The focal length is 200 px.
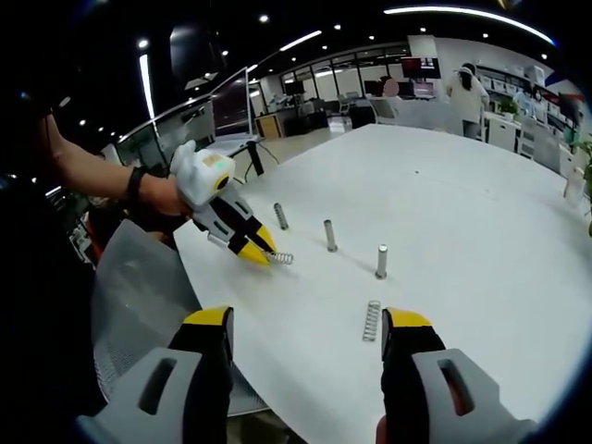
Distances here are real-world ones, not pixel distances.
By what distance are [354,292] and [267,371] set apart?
6.08 inches

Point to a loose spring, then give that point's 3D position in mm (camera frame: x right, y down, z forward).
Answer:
(370,319), at (83, 116, 213)

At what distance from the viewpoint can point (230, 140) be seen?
65.0cm

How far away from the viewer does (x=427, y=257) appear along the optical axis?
0.26m

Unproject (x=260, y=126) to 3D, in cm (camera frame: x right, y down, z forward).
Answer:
(-120.0, -277.4, 485.5)

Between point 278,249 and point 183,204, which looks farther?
point 278,249

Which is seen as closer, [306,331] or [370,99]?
[306,331]

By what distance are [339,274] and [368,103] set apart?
474.5 centimetres

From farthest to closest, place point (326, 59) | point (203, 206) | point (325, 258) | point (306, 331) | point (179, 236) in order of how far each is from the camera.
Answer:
point (326, 59), point (179, 236), point (325, 258), point (203, 206), point (306, 331)

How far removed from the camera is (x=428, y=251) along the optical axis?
0.27 m

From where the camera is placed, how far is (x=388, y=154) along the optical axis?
0.60 meters

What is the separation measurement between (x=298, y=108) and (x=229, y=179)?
5326mm

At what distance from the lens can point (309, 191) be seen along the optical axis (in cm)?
50.7

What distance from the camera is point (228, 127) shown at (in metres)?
0.64

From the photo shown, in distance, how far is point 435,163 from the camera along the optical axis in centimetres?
49.3

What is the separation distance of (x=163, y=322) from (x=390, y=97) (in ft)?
8.25

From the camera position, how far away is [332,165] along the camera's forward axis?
0.62 metres

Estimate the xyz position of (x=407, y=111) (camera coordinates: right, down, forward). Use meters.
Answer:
(0.679, -0.751, 0.991)
